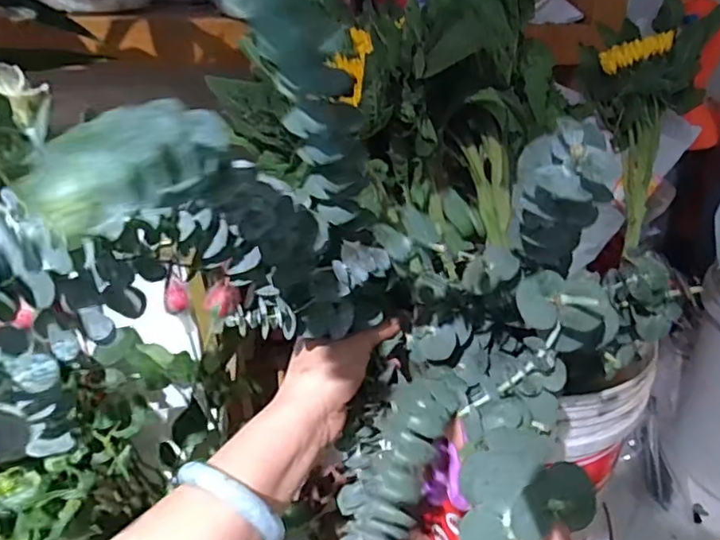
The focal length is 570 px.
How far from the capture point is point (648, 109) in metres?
0.633

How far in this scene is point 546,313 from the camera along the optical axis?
304mm

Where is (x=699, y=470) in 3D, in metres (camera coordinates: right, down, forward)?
(0.537, 0.319, 0.838)

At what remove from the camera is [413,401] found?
0.414 metres

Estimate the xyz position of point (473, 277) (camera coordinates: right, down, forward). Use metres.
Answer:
(0.085, 0.005, 0.416)

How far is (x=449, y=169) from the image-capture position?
71.7 cm

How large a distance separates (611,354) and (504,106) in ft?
1.067

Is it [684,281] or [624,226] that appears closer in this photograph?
[624,226]

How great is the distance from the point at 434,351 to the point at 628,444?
0.621 m

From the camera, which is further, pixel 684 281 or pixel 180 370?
pixel 684 281

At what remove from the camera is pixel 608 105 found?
0.677m

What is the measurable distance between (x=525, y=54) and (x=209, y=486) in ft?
1.826

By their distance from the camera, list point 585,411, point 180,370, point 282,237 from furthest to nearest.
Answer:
point 180,370 → point 585,411 → point 282,237

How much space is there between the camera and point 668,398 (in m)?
0.980

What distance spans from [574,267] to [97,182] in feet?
2.226

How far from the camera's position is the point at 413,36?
618 millimetres

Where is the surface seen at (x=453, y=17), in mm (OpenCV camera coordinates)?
(102, -273, 610)

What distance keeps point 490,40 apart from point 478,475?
505mm

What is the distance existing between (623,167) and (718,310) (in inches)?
10.76

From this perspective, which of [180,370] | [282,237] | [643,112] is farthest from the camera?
[180,370]

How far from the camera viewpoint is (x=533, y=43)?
0.635m

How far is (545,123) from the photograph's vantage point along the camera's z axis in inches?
24.08

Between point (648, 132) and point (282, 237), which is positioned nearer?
point (282, 237)
